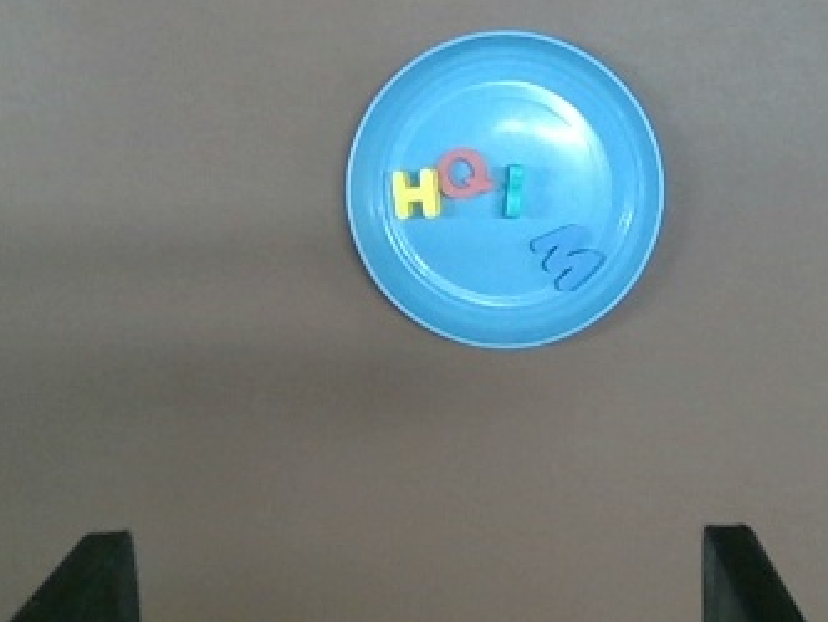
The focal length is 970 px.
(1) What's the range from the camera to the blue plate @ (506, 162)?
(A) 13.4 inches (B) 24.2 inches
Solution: B
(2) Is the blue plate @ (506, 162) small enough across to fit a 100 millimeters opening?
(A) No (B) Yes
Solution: A
